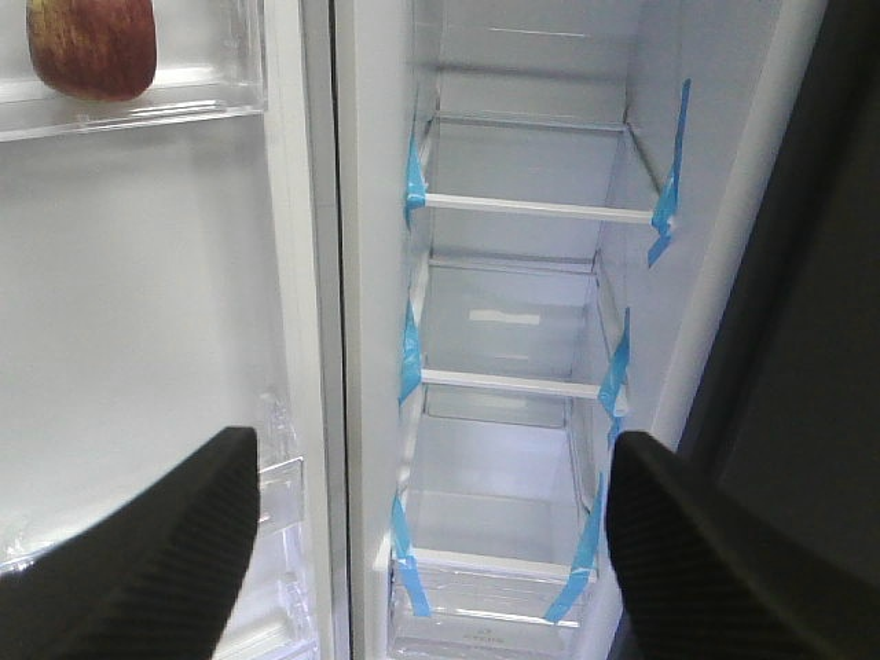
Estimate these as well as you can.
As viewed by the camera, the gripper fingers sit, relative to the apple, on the right.
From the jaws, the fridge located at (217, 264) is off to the left as seen in the photo.
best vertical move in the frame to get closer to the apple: up
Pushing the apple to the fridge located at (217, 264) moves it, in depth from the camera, farther
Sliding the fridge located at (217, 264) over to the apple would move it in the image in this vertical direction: up.
